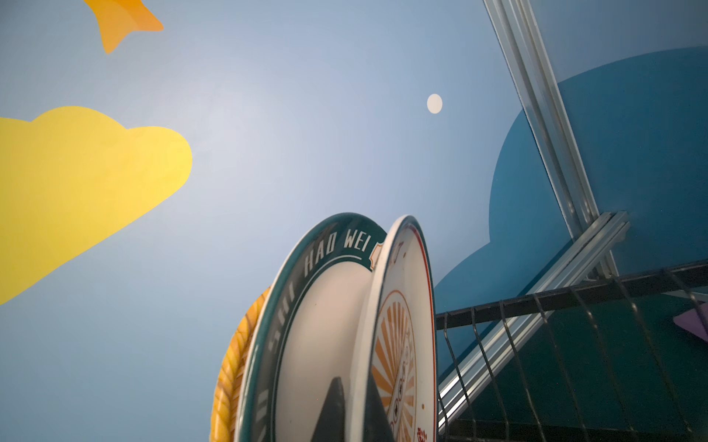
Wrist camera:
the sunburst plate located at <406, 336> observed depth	0.173 m.
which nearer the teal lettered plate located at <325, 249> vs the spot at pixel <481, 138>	The teal lettered plate located at <325, 249>.
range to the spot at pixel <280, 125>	0.289 m.
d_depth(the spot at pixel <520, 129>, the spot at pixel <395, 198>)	0.064 m.
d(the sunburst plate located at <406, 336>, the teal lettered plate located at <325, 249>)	0.087 m.
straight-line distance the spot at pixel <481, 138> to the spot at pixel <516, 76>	0.108 m.
